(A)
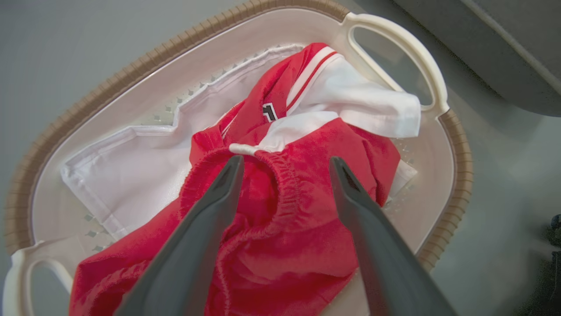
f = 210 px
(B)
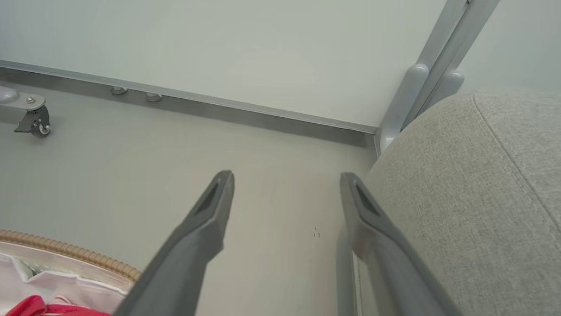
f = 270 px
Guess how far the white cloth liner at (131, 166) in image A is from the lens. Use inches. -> 7.7
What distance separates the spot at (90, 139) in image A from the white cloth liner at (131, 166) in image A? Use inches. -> 1.7
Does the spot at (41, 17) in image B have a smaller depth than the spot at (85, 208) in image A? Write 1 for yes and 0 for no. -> 0
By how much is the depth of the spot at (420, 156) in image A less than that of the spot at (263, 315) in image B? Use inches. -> 7.8
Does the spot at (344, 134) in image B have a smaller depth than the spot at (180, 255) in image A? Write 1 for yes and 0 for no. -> 0
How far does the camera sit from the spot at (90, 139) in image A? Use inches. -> 6.3
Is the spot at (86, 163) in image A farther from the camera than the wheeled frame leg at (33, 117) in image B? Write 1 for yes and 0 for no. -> 0
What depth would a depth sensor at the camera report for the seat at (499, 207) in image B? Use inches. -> 6.7
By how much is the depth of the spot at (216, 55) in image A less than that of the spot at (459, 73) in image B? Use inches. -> 12.3
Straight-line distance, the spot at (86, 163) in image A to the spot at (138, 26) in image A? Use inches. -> 10.9
